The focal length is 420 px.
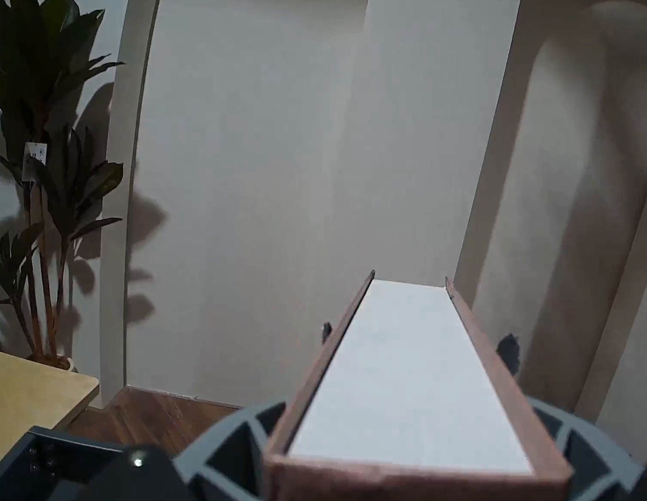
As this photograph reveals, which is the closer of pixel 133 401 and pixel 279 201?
pixel 279 201

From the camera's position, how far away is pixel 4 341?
1751mm

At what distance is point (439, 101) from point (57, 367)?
67.06 inches

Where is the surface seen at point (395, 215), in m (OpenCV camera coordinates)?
(0.241, -0.122, 1.459)

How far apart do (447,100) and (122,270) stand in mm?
1418

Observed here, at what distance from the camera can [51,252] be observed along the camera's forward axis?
1596 millimetres

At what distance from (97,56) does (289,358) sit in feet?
4.403

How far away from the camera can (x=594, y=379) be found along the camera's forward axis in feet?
5.363

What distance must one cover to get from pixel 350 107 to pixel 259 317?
925 mm

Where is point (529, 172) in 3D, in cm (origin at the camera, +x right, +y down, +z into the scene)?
(80.1, -31.9, 155.9)

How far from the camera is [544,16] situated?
143.2 cm

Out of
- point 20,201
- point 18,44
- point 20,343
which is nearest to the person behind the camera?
point 18,44

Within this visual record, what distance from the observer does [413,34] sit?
52.33 inches

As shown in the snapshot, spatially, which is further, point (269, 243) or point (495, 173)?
point (269, 243)

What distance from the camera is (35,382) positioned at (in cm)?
65.9

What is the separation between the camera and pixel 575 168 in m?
1.532

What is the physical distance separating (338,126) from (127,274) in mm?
1057

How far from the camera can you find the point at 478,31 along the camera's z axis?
130.2 centimetres

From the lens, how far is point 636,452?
5.128 feet

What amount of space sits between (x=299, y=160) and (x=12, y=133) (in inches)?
36.92

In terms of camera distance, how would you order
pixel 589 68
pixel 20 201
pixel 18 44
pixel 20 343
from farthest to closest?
pixel 20 343, pixel 20 201, pixel 589 68, pixel 18 44

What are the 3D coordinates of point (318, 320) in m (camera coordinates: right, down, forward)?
(-0.028, 0.258, 1.570)

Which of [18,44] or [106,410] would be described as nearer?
[18,44]
